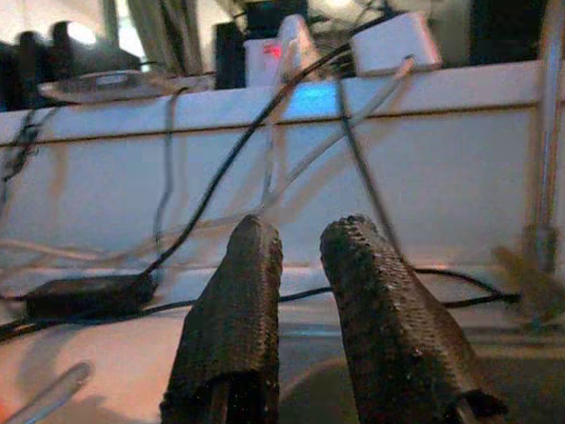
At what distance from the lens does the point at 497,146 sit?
37.7 centimetres

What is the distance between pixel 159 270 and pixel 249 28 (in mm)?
312

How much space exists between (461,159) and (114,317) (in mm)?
407

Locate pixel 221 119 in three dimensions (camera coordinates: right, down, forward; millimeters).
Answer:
(-65, -98, 404)

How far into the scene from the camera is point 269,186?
400mm

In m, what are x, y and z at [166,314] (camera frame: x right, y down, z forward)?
(-0.130, 0.114, 0.430)

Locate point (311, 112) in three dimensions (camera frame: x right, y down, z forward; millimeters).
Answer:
(28, -100, 384)

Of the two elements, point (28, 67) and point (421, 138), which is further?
point (28, 67)

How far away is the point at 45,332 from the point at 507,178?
502 mm

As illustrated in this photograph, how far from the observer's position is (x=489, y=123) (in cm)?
37.5

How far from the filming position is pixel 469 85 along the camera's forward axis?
35.7 centimetres

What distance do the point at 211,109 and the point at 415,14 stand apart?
0.22 metres

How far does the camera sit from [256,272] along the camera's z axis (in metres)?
0.08

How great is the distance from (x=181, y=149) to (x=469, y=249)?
0.33 m

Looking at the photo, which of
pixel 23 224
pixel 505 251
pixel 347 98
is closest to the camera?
pixel 505 251

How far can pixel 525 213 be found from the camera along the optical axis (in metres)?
0.38

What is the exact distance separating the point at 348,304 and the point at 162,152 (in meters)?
0.39

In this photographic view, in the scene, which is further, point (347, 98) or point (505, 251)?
point (347, 98)

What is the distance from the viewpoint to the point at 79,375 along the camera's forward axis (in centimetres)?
19.1

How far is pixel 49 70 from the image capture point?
0.52 meters

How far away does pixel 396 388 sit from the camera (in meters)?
0.06

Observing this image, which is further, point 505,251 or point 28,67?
point 28,67

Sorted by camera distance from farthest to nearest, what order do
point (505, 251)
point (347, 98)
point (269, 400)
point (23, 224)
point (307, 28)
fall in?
1. point (23, 224)
2. point (307, 28)
3. point (347, 98)
4. point (505, 251)
5. point (269, 400)
